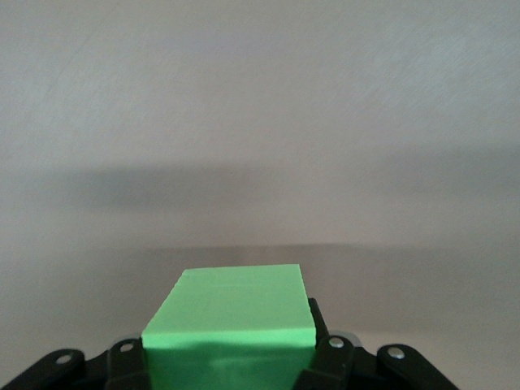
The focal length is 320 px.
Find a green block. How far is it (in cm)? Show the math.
Location: (233, 328)
Edge pixels: (146, 327), (314, 327)
Span in pixels = 314 − 146 = 168 px
Physical span ≈ 5.9 cm
Depth = focal length × physical span ÷ span in pixels = 320 × 5.9 ÷ 168 = 11.2 cm
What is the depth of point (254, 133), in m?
0.21
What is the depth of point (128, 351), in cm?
10.9
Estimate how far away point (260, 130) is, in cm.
20.7
